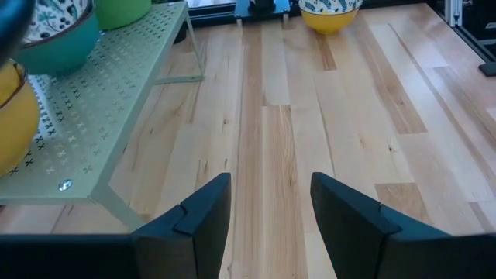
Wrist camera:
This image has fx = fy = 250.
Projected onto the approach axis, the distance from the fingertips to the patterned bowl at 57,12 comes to 8.3in.
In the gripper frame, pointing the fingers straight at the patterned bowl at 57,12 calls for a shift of 8.8in left and 3.8in up.
